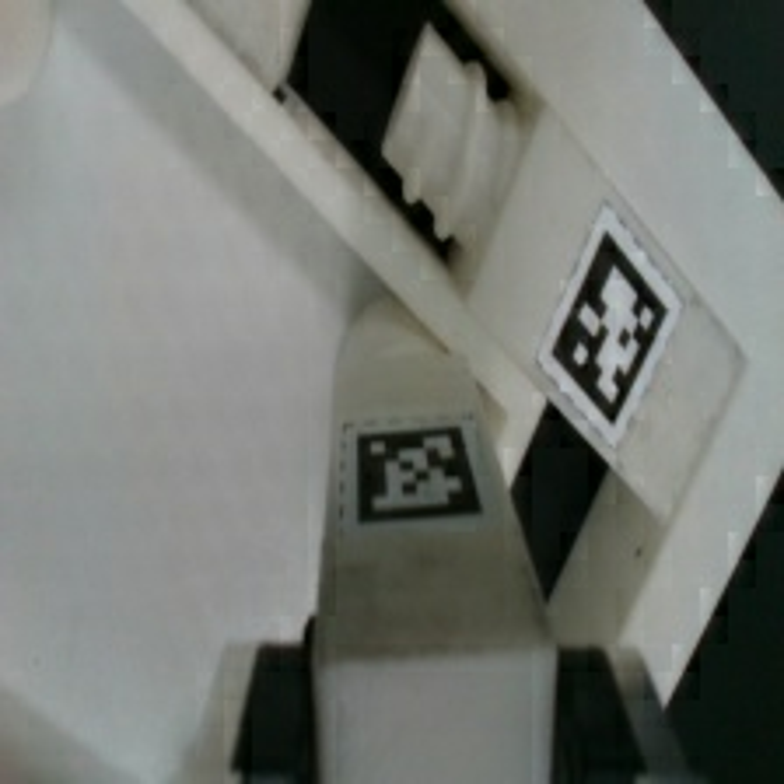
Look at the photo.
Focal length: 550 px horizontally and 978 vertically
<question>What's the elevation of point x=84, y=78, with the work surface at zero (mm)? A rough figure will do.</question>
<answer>0 millimeters</answer>
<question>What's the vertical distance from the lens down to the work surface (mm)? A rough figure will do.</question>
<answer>146 millimeters</answer>
